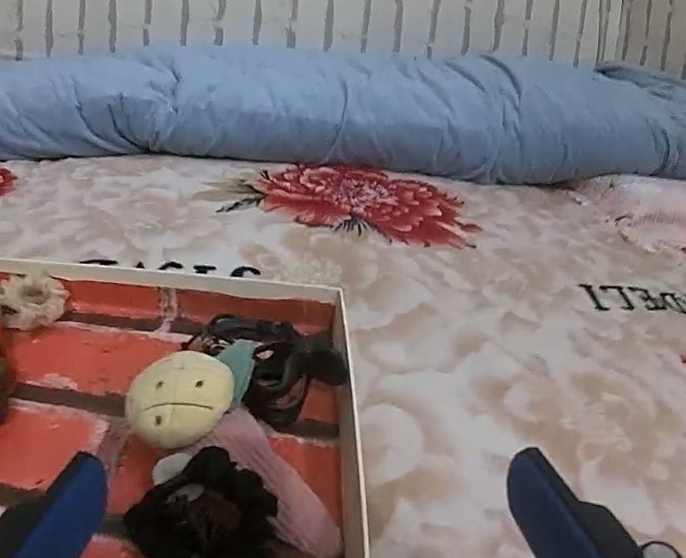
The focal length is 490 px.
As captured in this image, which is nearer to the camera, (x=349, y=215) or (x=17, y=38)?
(x=349, y=215)

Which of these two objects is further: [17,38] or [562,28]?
[562,28]

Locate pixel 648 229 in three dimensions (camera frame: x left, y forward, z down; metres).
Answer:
(-0.466, 0.646, -0.080)

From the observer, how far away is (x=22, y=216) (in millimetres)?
450

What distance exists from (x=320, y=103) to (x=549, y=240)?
363mm

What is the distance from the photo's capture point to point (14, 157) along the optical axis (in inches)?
24.12

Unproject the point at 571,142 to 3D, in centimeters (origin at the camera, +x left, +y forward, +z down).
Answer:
(-36.1, 69.8, -21.7)

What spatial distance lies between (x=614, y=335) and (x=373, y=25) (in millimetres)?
898

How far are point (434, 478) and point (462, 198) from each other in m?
0.484

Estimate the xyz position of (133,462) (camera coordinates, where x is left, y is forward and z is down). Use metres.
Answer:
(0.103, 0.216, 0.090)

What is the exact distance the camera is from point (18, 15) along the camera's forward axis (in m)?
0.842

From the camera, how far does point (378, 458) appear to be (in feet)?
0.802

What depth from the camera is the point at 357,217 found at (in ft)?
1.734

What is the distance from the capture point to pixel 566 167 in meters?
0.721

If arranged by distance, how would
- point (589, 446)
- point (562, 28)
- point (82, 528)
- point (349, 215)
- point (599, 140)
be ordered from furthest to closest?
point (562, 28) > point (599, 140) > point (349, 215) > point (589, 446) > point (82, 528)

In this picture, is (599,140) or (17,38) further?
(17,38)

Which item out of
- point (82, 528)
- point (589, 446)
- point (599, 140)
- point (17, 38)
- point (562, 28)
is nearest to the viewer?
point (82, 528)

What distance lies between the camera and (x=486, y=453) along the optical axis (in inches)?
9.90

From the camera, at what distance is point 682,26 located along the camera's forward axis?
32.90 inches

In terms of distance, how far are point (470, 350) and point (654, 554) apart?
266 millimetres

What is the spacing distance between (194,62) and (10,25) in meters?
0.611

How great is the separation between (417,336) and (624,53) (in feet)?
3.946

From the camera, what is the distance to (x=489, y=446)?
255mm
